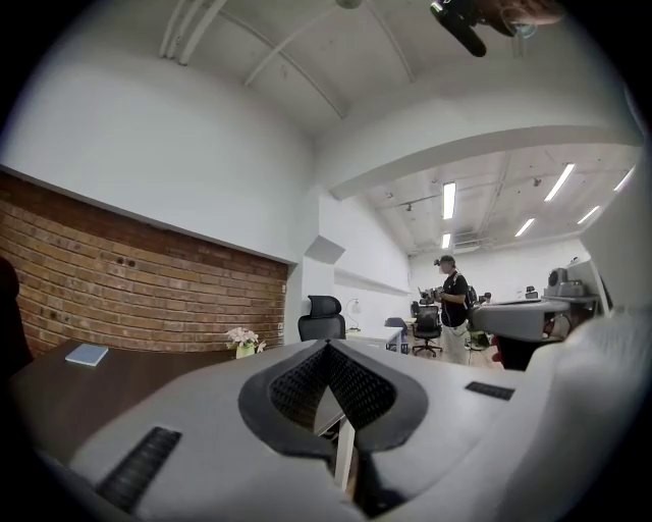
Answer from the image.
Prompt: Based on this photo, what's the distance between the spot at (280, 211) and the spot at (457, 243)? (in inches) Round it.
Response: 221 inches

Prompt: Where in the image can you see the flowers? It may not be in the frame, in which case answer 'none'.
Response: (241, 337)

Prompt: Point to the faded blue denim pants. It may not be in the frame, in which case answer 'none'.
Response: none

